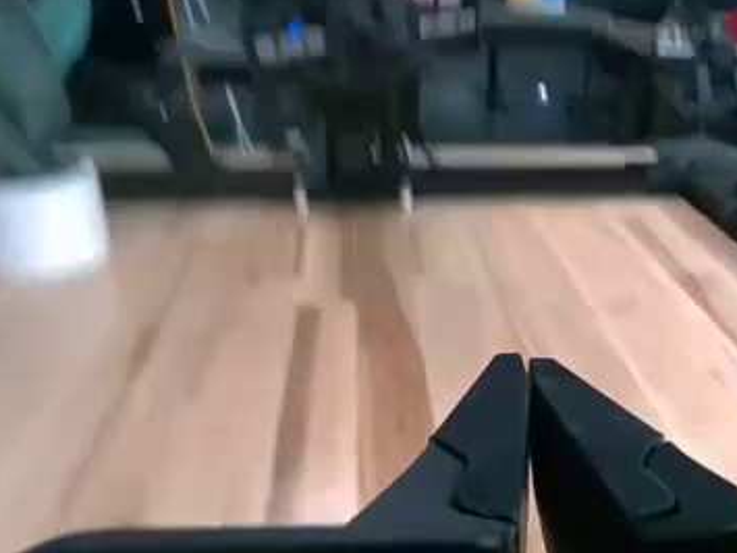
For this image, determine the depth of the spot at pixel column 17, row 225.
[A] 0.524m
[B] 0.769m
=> A
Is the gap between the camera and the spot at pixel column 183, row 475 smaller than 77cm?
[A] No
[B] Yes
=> B
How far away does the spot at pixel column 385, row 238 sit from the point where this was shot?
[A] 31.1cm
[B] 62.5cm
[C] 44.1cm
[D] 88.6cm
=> B
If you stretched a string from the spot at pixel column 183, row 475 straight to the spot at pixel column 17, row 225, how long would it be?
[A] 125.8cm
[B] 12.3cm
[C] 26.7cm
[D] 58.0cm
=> C
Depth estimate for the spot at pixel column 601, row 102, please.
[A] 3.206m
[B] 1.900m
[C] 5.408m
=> A
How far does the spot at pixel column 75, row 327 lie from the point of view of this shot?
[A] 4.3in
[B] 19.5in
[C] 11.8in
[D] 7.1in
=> B
